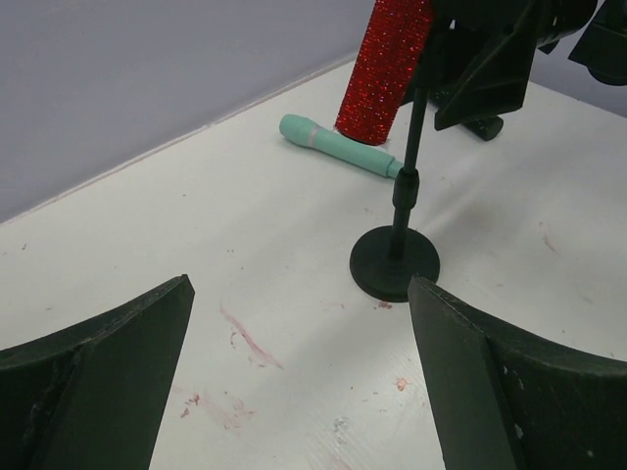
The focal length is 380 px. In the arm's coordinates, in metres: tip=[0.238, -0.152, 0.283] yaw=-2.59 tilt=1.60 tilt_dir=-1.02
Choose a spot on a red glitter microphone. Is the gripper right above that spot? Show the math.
Red glitter microphone: at (399, 26)
Spot straight below the gripper: (331, 454)
Offset right in the image ≈ 0.061 m
Offset up in the image ≈ 0.172 m
Image right, in the arm's axes = (cos(yaw), sin(yaw)) = (cos(-2.59), sin(-2.59)) = (-0.852, -0.524)
Image up, in the arm's axes = (-sin(yaw), cos(yaw)) = (0.524, -0.852)
Move = offset right × image right + offset up × image up = 0.061 × (-0.852, -0.524) + 0.172 × (0.524, -0.852) = (0.038, -0.179) m
Target = tip + move = (0.238, -0.152) + (0.038, -0.179) = (0.276, -0.331) m
Distance to move = √(0.038² + (-0.179)²) = 0.183 m
Lined up (within 0.02 m)? 0.183 ≥ 0.02, so no
